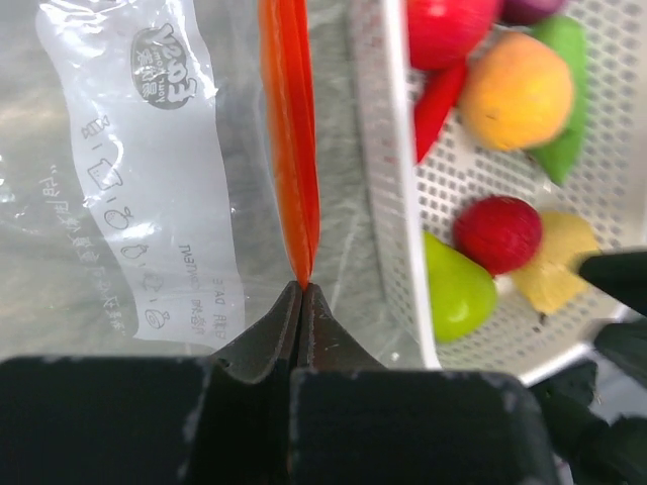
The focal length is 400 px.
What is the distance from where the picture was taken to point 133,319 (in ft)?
0.85

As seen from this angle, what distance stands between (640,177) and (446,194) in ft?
0.51

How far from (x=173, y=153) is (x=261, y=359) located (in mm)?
204

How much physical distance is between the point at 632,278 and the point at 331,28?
0.24 m

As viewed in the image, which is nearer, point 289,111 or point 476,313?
point 289,111

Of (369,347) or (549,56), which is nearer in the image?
(549,56)

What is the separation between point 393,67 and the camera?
201mm

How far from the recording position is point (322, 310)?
114 millimetres

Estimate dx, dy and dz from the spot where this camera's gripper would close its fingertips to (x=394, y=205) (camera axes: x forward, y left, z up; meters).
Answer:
(0.099, -0.051, 0.042)

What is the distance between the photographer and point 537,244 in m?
0.31

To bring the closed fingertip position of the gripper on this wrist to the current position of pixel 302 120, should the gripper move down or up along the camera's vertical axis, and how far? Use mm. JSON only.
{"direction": "up", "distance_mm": 54}

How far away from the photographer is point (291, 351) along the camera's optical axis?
0.09 meters

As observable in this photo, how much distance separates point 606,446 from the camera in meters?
0.37

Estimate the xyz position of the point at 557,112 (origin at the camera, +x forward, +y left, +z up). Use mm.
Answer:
(263, -158, 89)

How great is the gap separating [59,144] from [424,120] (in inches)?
9.08

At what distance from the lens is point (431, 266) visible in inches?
11.33

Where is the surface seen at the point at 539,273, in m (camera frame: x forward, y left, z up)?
(0.332, -0.184, -0.024)

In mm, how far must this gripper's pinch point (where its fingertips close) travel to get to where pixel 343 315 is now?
184

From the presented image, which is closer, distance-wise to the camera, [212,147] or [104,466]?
[104,466]

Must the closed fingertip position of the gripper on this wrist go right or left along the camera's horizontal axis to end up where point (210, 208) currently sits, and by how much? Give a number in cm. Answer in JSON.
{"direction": "left", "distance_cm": 6.9}

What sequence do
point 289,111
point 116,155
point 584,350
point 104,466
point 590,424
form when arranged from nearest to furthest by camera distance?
point 104,466, point 289,111, point 116,155, point 584,350, point 590,424

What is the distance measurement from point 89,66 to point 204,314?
16.8 centimetres

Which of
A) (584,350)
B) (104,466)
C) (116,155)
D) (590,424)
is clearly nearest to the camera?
(104,466)

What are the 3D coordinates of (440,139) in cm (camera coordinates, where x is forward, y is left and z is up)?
(32.2, -9.7, 8.6)

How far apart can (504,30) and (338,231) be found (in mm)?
201

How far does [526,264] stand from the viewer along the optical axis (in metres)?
0.31

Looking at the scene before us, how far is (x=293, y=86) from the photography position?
0.12 m
